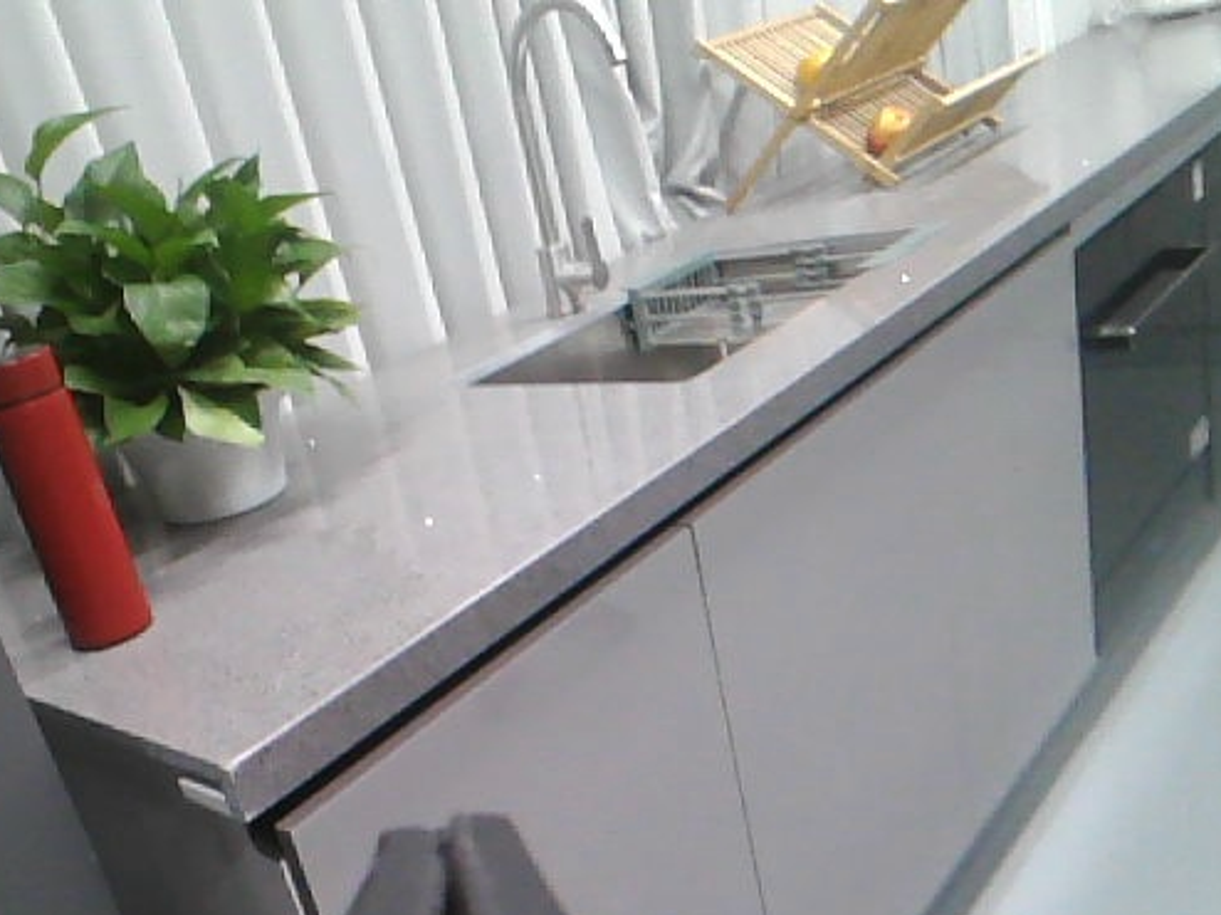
Edge to edge, the red bottle at pixel [58, 495] spans 64 millimeters.
Based on the photo, the length of the red bottle at pixel [58, 495] is estimated at 230 millimeters.
The picture puts the potted plant at pixel [171, 325] at a depth of 1001 millimeters.
Going straight from the grey counter at pixel [463, 532] to the red bottle at pixel [58, 495] covers 317 millimeters.
